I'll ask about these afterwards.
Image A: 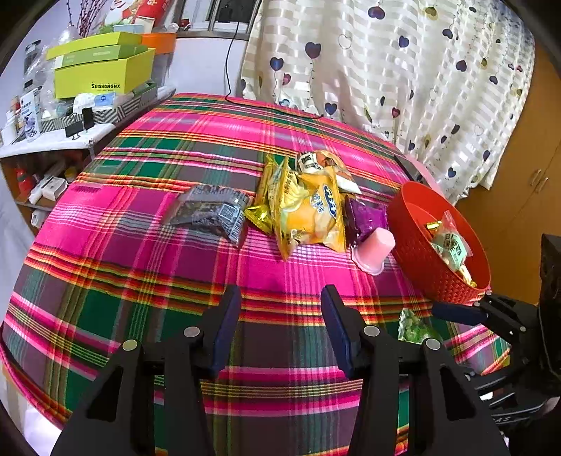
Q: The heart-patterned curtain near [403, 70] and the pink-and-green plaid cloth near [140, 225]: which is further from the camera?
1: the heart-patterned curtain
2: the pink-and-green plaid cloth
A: 1
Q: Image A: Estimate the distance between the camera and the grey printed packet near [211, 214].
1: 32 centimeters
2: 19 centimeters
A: 2
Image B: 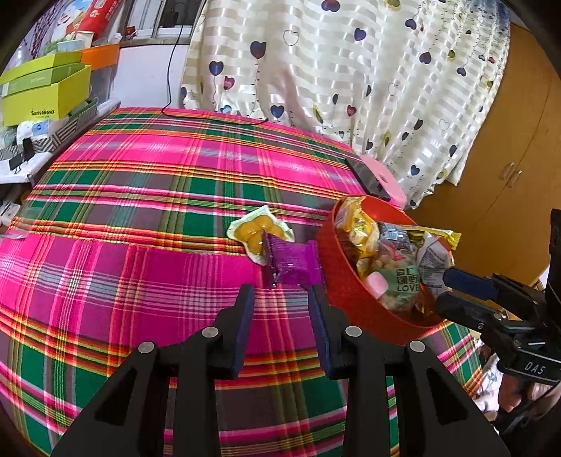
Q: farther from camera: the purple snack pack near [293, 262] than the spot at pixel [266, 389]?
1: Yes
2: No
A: 1
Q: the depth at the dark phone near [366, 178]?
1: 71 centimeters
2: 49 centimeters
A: 2
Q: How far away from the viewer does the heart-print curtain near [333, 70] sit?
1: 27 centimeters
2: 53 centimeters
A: 2
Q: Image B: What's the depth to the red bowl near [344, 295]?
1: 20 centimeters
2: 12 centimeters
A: 1
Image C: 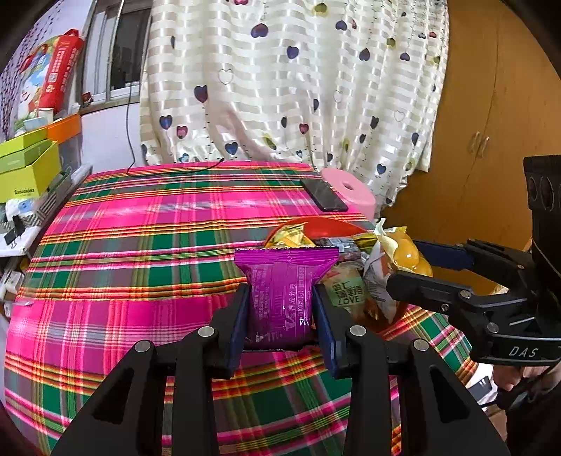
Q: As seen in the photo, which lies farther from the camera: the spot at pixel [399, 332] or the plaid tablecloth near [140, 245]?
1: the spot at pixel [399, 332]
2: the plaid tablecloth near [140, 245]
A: 2
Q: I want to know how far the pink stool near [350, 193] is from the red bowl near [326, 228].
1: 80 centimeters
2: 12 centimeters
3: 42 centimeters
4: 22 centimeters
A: 3
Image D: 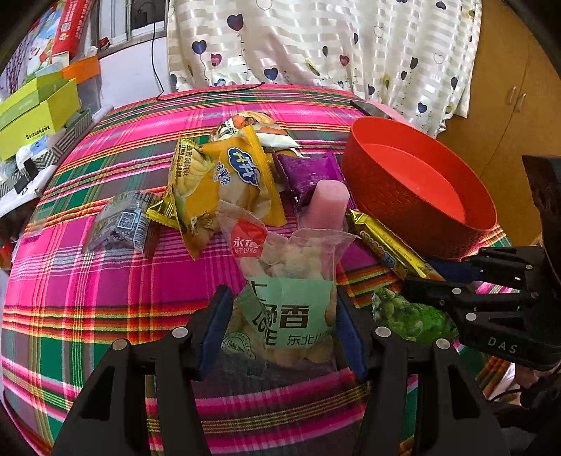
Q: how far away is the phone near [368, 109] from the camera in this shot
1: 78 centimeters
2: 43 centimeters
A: 2
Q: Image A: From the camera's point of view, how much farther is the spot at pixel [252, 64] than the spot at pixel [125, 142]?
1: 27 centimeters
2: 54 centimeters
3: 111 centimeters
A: 1
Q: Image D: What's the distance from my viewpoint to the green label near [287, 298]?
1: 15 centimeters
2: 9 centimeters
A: 2
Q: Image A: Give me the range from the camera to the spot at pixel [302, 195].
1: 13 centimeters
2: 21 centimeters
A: 2
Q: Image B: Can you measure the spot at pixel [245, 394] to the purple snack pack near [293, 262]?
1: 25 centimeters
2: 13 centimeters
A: 2
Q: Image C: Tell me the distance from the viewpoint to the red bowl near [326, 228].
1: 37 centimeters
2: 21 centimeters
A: 1
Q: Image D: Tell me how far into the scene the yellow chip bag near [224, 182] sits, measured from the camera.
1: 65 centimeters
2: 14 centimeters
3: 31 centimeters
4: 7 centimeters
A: 2
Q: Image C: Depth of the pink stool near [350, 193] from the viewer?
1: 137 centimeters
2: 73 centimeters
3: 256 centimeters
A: 2
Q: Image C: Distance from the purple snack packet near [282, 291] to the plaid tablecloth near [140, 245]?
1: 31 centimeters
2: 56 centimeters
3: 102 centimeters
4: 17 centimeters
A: 1
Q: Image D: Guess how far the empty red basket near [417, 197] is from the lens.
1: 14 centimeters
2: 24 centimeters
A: 1
